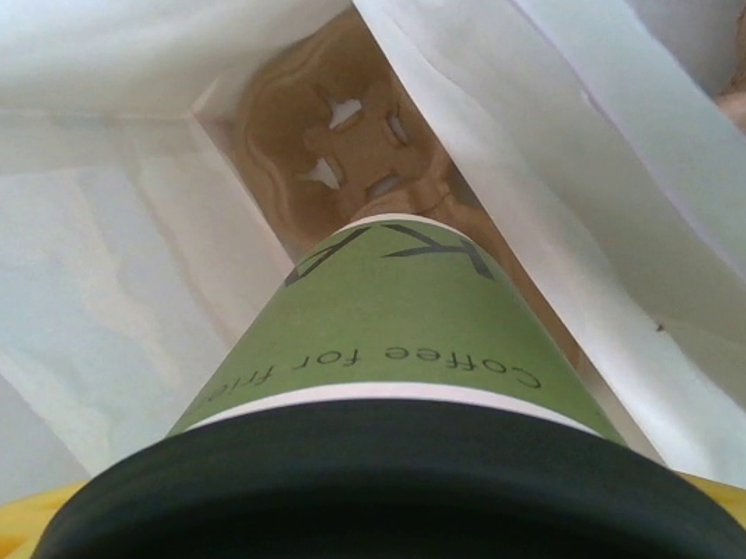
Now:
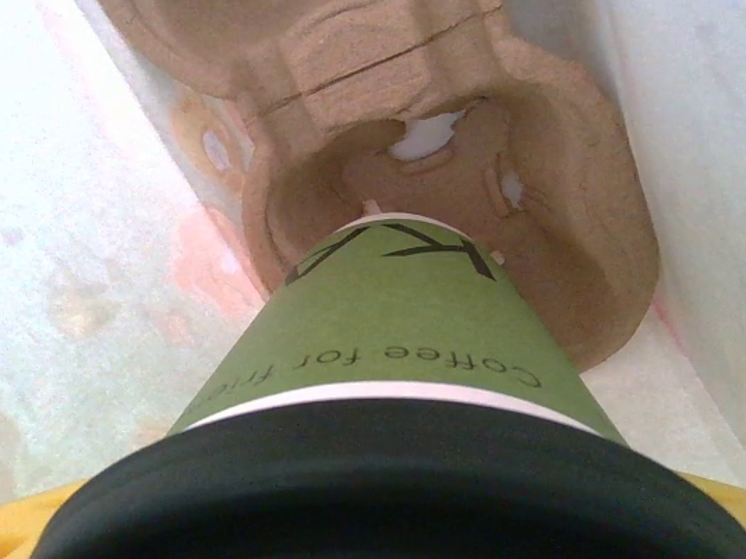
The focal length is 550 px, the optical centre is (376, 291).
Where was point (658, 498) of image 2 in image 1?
on the gripper
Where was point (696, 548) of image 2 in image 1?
on the gripper
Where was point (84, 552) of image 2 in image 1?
on the gripper
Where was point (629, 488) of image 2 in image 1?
on the gripper
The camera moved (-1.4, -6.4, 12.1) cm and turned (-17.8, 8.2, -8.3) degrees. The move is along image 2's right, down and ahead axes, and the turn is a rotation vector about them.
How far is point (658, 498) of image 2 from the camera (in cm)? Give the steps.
Same point in image 1: it moves with the camera, so can't triangulate
Depth by eye ~ 5.4 cm
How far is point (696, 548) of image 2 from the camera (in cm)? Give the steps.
Same point in image 1: it moves with the camera, so can't triangulate
Depth by eye ~ 5.4 cm
